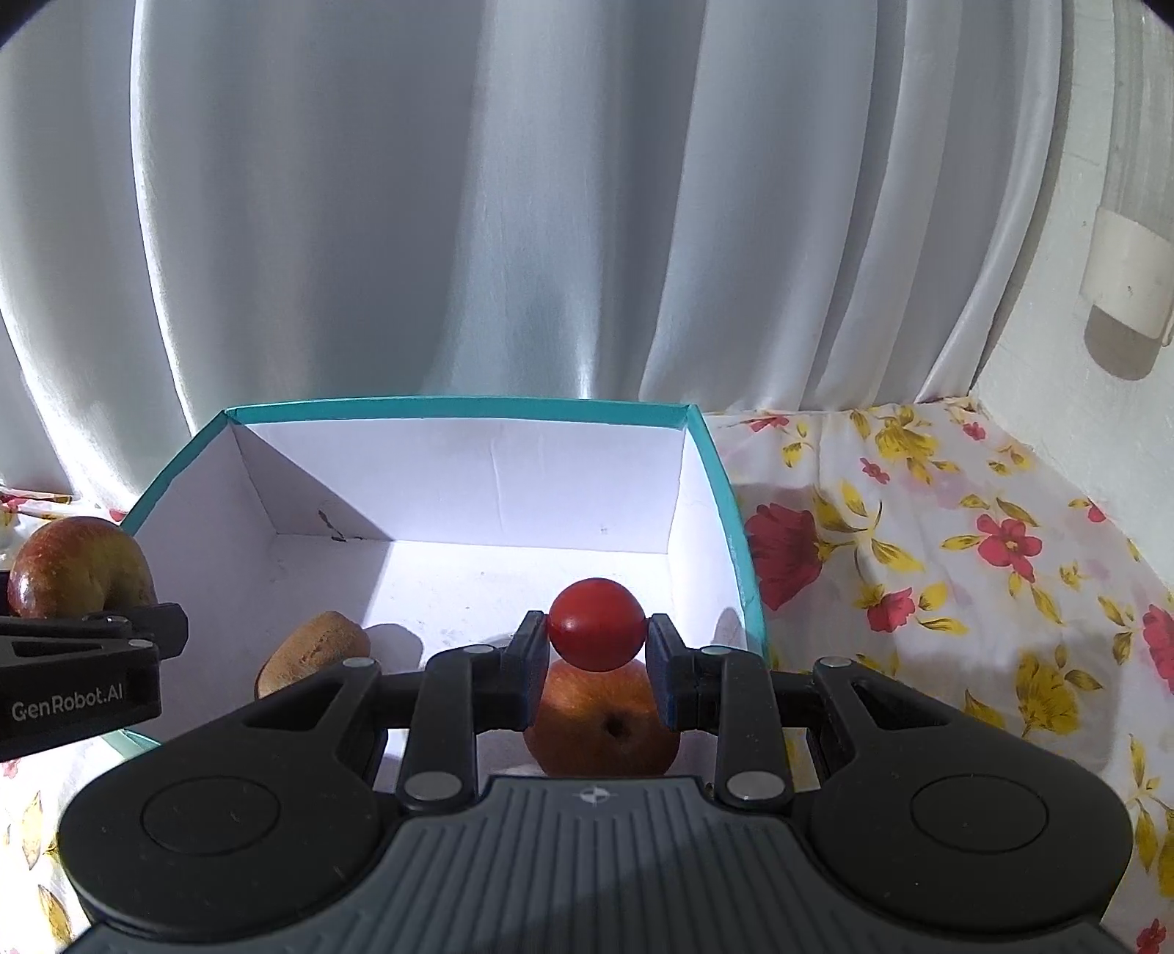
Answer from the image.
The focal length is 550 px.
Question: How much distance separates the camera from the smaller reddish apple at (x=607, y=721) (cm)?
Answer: Approx. 20.6 cm

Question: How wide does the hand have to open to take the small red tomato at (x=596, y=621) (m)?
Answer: Approx. 0.024 m

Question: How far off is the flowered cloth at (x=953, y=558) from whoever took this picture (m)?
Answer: Approx. 0.330 m

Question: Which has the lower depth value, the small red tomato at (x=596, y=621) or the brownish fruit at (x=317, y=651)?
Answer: The small red tomato

